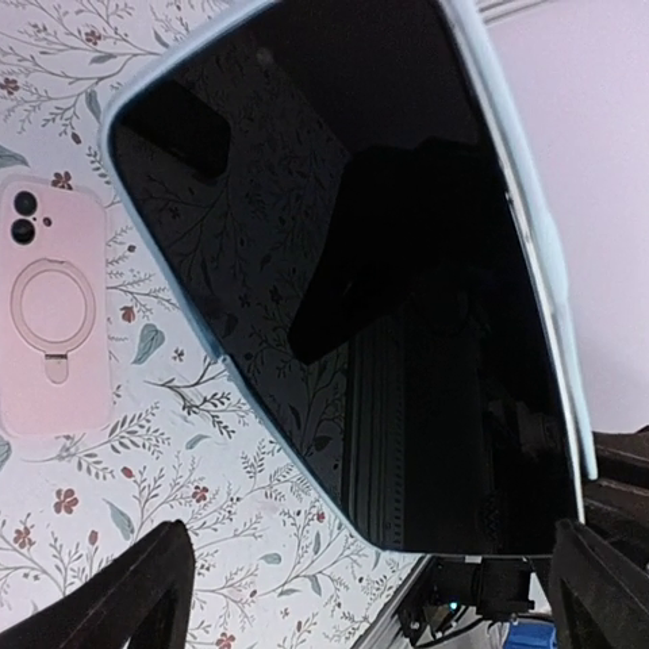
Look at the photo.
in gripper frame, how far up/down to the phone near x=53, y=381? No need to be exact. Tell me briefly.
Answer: The gripper should go 4 centimeters down.
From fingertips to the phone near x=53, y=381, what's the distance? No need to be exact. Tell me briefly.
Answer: It's 22 centimeters.
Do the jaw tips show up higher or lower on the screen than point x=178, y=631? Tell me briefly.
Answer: The jaw tips are higher in the picture.
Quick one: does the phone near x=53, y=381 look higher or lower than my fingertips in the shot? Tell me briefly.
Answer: In the shot, the phone near x=53, y=381 appears higher than the fingertips.
